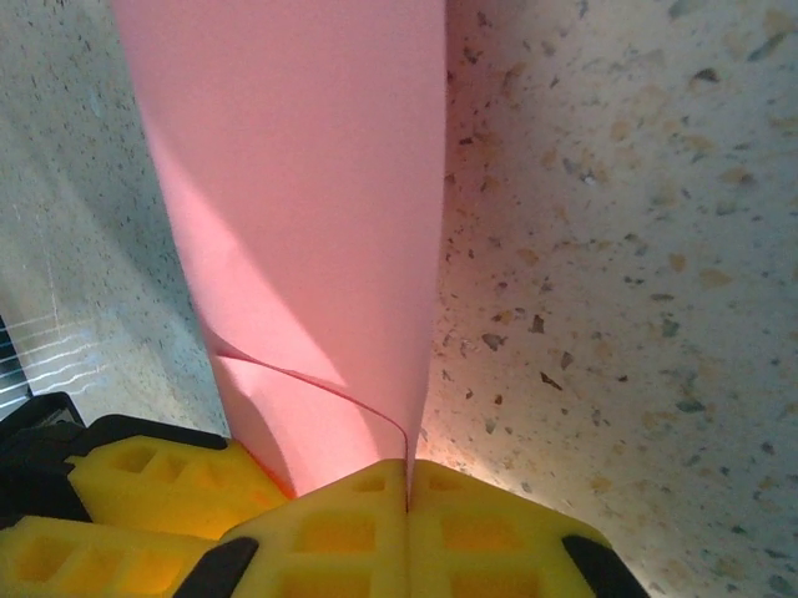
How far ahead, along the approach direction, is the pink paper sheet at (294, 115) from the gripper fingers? 1.2 inches
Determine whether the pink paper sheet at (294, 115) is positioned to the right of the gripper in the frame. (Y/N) N
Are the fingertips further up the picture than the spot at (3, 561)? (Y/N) Y
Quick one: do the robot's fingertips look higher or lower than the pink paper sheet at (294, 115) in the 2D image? lower
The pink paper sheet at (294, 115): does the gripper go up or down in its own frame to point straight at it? up
